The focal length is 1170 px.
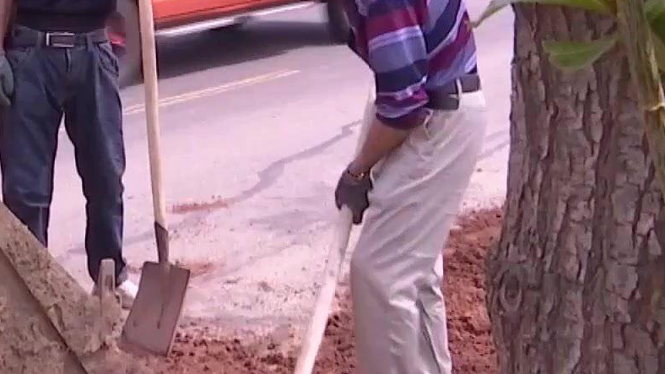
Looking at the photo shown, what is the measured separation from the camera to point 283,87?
9.93 metres

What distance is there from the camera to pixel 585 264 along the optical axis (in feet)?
5.11

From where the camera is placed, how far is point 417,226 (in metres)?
3.29

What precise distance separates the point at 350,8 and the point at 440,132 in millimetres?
435

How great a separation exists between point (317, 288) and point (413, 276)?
1.59 meters

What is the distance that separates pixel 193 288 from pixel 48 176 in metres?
0.95

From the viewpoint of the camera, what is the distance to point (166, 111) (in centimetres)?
883

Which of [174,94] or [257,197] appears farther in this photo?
[174,94]

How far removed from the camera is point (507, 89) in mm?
9639

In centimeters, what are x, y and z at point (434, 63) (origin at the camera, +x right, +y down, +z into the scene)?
(29, -35, 328)

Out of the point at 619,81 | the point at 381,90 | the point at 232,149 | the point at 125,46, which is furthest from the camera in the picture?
the point at 125,46

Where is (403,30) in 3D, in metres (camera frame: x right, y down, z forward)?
(0.19, -0.41, 3.03)

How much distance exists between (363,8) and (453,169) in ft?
1.82

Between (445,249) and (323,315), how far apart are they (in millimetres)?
1919

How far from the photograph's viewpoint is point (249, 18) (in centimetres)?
1134

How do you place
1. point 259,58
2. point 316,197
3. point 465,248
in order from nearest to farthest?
point 465,248 → point 316,197 → point 259,58

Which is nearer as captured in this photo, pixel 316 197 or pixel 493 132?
pixel 316 197

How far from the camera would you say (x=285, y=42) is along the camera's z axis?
41.3ft

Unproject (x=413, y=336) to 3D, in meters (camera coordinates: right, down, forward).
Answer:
(0.22, 0.41, 3.29)

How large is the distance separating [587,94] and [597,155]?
0.08 m

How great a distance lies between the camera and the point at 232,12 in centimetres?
1088

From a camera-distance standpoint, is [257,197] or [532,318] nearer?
[532,318]

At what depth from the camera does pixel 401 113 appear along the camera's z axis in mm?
3108
